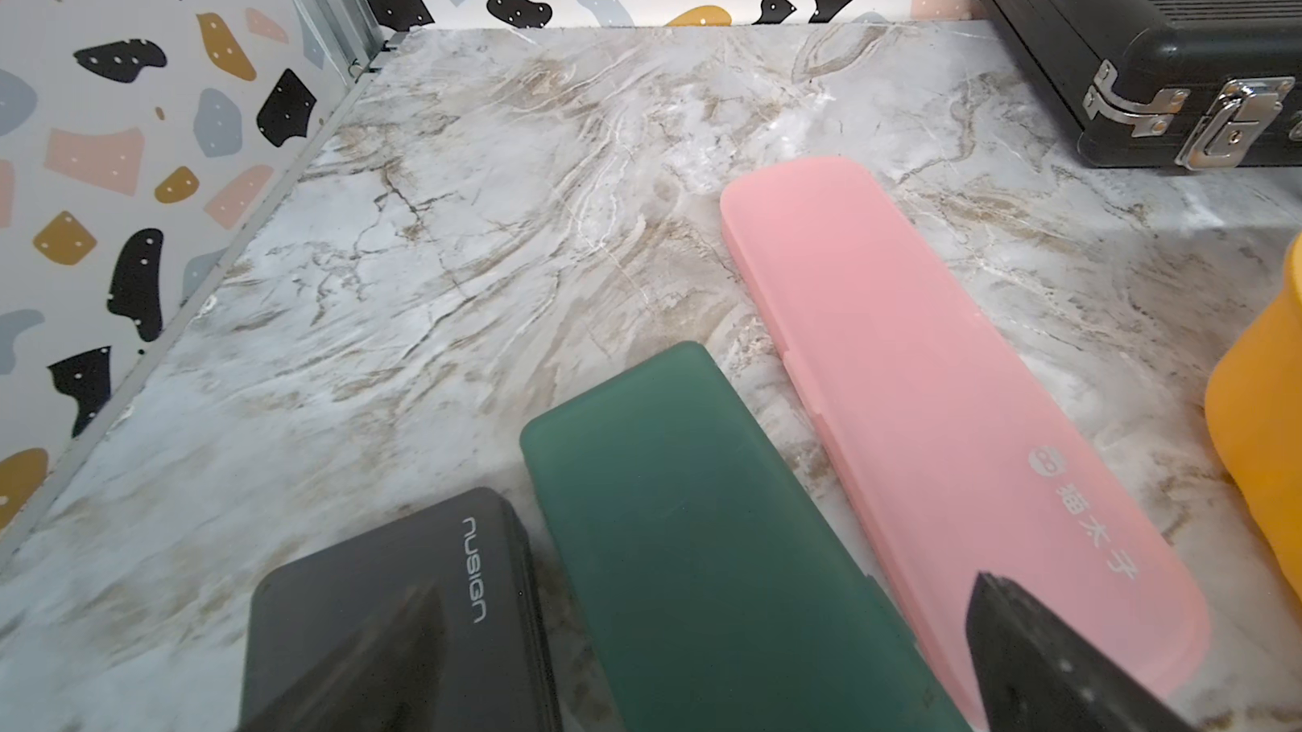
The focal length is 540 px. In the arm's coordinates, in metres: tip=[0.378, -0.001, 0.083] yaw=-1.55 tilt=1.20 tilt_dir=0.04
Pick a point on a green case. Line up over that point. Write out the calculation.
Green case: pixel (755, 647)
Where the gripper would land: (716, 670)
Offset right in the picture ~ 0.010 m
Offset up in the picture ~ 0.005 m
Picture right, in the arm's axes = (cos(yaw), sin(yaw)) = (cos(-1.55), sin(-1.55)) = (0.021, -1.000)
Picture up, in the arm's axes = (-sin(yaw), cos(yaw)) = (1.000, 0.021)
Move = offset right * picture right + offset up * picture up = 0.010 * (0.021, -1.000) + 0.005 * (1.000, 0.021) = (0.005, -0.010) m
New position = tip + move = (0.378, -0.001) + (0.005, -0.010) = (0.383, -0.011) m
Distance to move = sqrt(0.005**2 + (-0.010)**2) = 0.011 m
Lined up to begin with (within 0.02 m)? 0.011 < 0.02, so yes
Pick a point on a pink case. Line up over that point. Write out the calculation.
Pink case: pixel (976, 479)
Where the gripper would land: (716, 670)
Offset right in the picture ~ 0.083 m
Offset up in the picture ~ 0.049 m
Picture right, in the arm's axes = (cos(yaw), sin(yaw)) = (cos(-1.55), sin(-1.55)) = (0.021, -1.000)
Picture up, in the arm's axes = (-sin(yaw), cos(yaw)) = (1.000, 0.021)
Move = offset right * picture right + offset up * picture up = 0.083 * (0.021, -1.000) + 0.049 * (1.000, 0.021) = (0.051, -0.082) m
New position = tip + move = (0.378, -0.001) + (0.051, -0.082) = (0.429, -0.083) m
Distance to move = sqrt(0.051**2 + (-0.082)**2) = 0.097 m
Lined up to begin with (within 0.02 m)? 0.097 >= 0.02, so no
